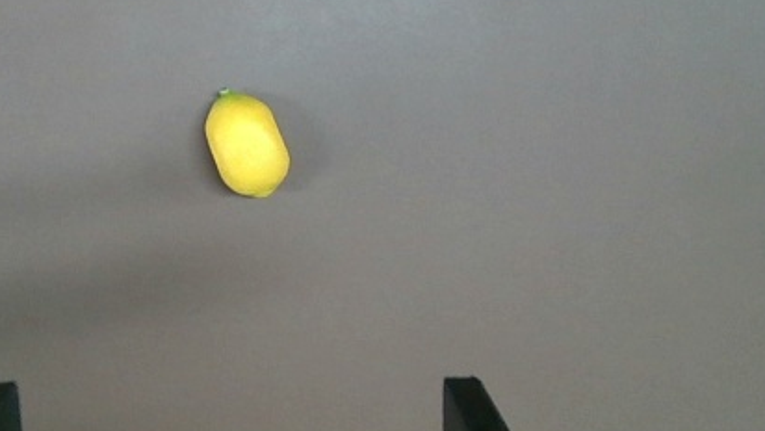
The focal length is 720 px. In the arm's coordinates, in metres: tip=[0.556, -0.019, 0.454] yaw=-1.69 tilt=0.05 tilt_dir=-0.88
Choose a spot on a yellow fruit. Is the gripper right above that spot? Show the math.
Yellow fruit: at (246, 142)
Going straight down, the gripper lands at: (245, 163)
Error right in the image ≈ 0.001 m
Error up in the image ≈ 0.016 m
Image right, in the arm's axes = (cos(yaw), sin(yaw)) = (cos(-1.69), sin(-1.69)) = (-0.119, -0.993)
Image up, in the arm's axes = (-sin(yaw), cos(yaw)) = (0.993, -0.119)
Move = error right * image right + error up * image up = 0.001 * (-0.119, -0.993) + 0.016 * (0.993, -0.119) = (0.016, -0.003) m
Goal = tip + move = (0.556, -0.019) + (0.016, -0.003) = (0.572, -0.022) m
Distance to move = sqrt(0.016^2 + (-0.003)^2) = 0.016 m
Lined up (within 0.02 m)? 0.016 < 0.02, so yes
